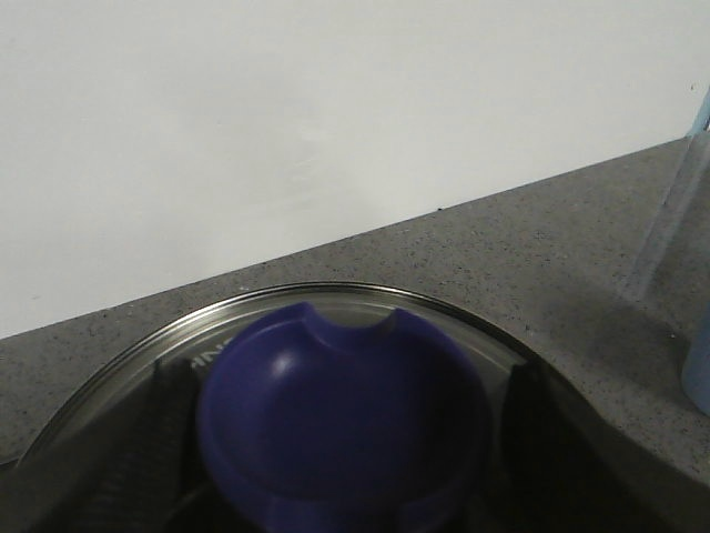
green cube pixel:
not in the image
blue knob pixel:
x=345, y=422
